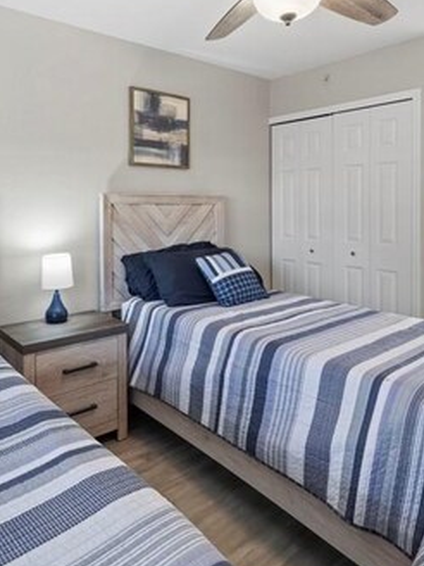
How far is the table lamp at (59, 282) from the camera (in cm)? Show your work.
Endpoints: (57, 252), (57, 324)
Actual span ~ 39.9 cm
Span in the image = 324 - 252 = 72 px
Focal length ~ 460 px
Depth = focal length * actual span / span in the image = 460 * 39.9 / 72 = 254.9 cm
